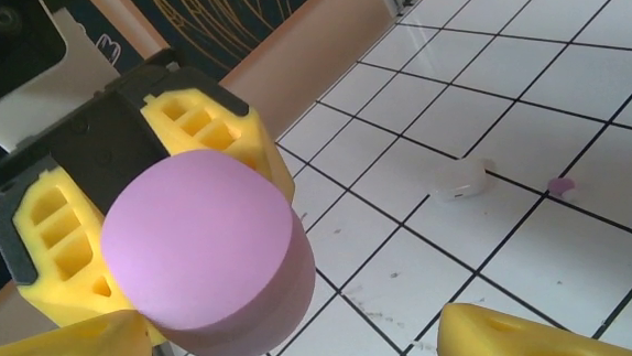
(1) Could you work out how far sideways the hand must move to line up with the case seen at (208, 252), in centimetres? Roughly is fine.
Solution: left by 2
